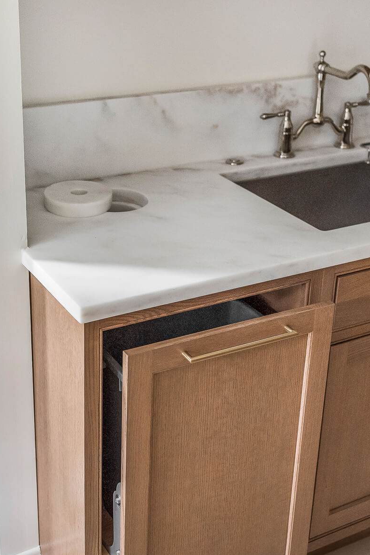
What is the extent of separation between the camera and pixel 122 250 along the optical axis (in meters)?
1.60

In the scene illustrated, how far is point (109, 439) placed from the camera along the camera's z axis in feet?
5.64

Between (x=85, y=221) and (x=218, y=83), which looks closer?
(x=85, y=221)

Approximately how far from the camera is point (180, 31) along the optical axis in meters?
1.98

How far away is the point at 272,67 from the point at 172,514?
119cm

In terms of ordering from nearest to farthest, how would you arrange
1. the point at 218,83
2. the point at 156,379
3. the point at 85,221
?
the point at 156,379, the point at 85,221, the point at 218,83

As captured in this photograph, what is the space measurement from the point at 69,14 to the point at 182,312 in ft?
2.41

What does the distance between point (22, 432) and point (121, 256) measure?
19.3 inches

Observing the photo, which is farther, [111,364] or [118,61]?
[118,61]

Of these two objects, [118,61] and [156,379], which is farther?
[118,61]

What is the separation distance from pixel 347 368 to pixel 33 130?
0.89 m

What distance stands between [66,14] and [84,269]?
655mm

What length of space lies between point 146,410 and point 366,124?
128 centimetres

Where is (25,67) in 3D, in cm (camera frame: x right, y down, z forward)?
(-36, -48, 180)

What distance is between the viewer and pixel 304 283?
168 centimetres

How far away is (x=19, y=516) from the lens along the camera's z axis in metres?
1.87

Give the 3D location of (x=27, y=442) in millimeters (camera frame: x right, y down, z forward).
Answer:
(-348, 362, 1801)

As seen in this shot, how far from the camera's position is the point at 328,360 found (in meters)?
1.75

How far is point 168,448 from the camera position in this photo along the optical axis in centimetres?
155

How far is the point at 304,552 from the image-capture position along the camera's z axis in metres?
1.87

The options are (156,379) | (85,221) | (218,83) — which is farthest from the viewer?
(218,83)

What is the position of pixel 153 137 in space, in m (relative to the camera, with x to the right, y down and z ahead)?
(-0.08, -0.35, 2.02)

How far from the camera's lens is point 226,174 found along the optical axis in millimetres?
2075
